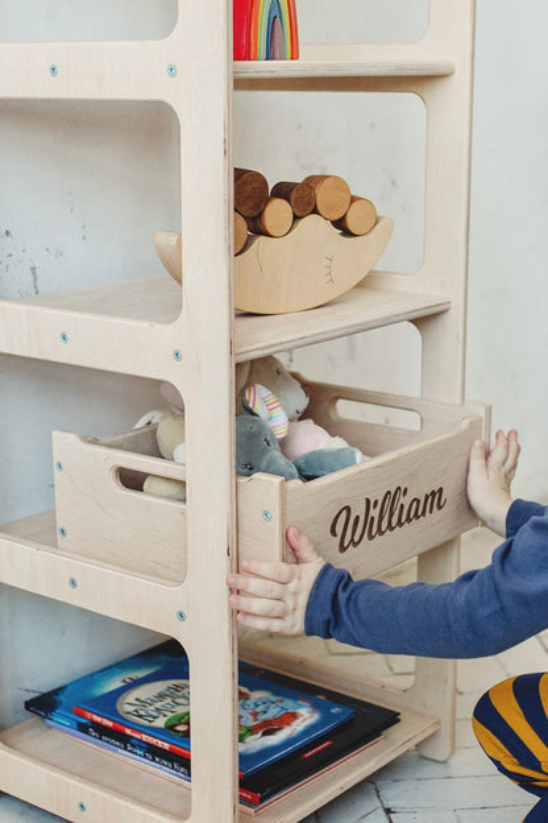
Give me the longest visible dimension of the wooden storage crate. [m] Roughly is fine.
0.4 m
Which of the two, the blue sleeve cuff located at [323, 600] or the book on bottom shelf located at [165, 720], is bigger when measured along its longest axis?
the book on bottom shelf
Calculate the distance from the blue sleeve cuff located at [323, 600] to the book on bottom shelf located at [165, 720]. [m] Roughly is fine.
0.3 m
which of the wooden storage crate and the book on bottom shelf located at [165, 720] does the camera see from farther away
the book on bottom shelf
